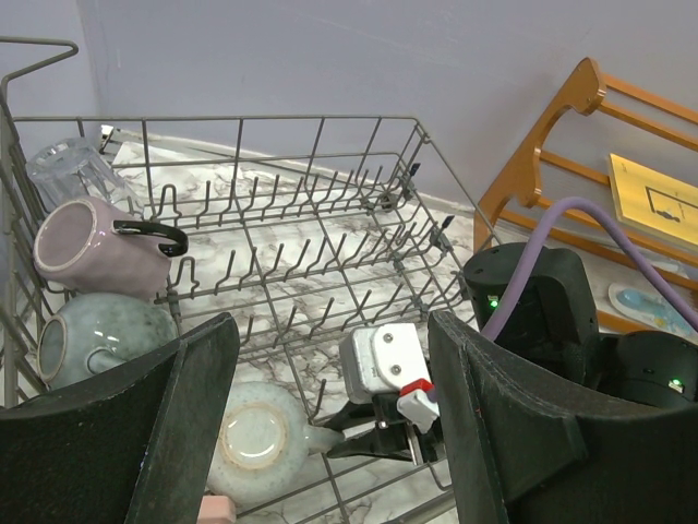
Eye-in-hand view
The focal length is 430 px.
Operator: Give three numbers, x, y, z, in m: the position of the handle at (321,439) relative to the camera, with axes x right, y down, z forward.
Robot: [-0.027, 0.146, 0.362]
